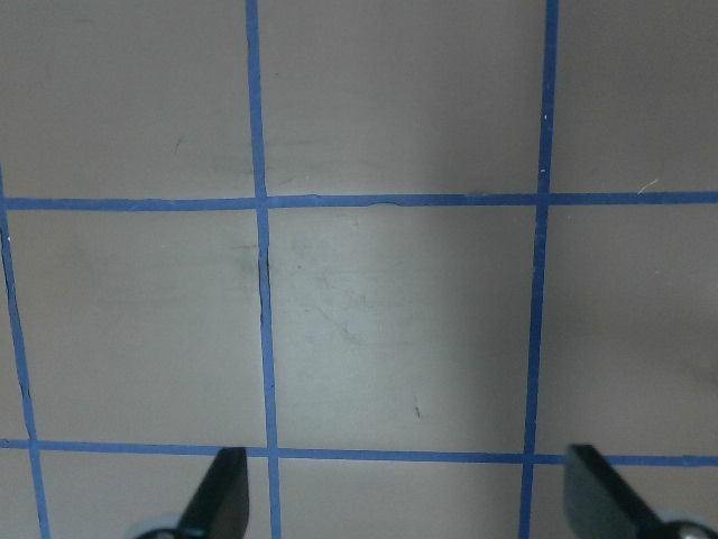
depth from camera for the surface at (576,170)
approximately 0.432 m
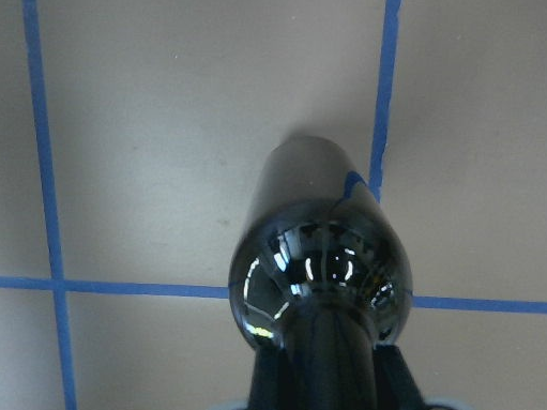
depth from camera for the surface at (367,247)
approximately 0.181 m
